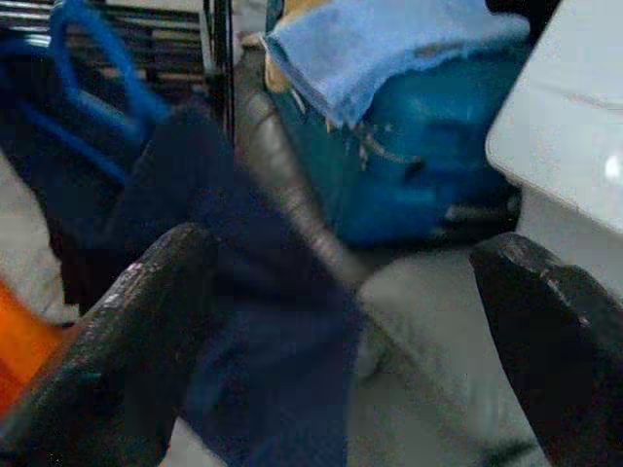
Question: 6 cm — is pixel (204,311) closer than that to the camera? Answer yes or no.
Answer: No.

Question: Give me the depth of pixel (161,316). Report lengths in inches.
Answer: About 2.6 in.

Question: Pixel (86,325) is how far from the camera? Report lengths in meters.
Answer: About 0.063 m.

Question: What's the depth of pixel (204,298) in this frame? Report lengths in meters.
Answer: About 0.093 m.

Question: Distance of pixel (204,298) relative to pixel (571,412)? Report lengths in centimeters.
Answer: About 7.6 cm.

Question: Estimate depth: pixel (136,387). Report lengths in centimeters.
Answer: About 6.3 cm.

